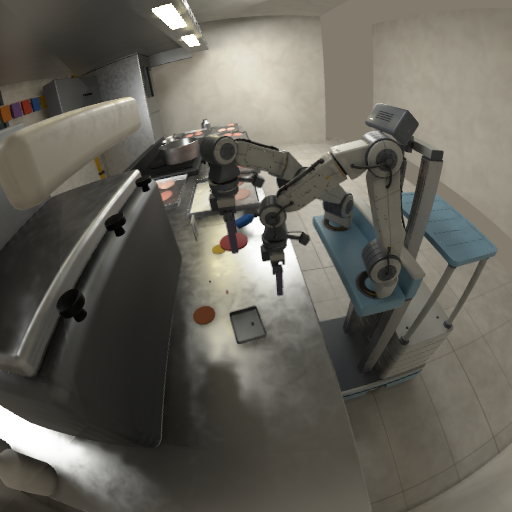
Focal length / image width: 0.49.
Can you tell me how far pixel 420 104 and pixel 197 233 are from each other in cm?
519.0

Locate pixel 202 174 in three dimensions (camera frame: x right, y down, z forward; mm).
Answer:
(-503, -767, 2223)

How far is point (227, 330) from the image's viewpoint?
88.2 centimetres

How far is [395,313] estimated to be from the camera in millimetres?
901

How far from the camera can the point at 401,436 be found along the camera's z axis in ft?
3.539

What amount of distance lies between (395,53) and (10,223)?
669.7 centimetres

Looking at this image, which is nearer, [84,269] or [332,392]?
[84,269]

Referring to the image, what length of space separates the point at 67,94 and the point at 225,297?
4.364 m

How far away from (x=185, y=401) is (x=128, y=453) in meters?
0.270

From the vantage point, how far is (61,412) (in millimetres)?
292

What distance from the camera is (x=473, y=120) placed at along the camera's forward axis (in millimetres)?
2468

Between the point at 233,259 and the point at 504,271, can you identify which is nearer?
the point at 233,259

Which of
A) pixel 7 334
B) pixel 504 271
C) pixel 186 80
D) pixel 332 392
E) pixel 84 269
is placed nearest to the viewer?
pixel 7 334

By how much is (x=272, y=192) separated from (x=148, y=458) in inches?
140.96

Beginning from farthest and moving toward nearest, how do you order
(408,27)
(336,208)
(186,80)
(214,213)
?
(186,80) > (408,27) > (214,213) > (336,208)

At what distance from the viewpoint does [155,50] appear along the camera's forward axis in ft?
11.746

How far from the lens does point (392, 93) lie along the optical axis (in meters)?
4.359

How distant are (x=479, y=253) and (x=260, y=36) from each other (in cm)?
602.0

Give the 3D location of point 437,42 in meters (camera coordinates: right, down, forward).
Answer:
(3.235, -3.806, 2.391)

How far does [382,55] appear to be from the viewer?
13.398ft

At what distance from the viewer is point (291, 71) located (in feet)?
15.309

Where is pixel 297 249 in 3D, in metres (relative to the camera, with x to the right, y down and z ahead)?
(0.435, -0.068, 2.587)

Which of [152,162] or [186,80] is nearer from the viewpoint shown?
[152,162]
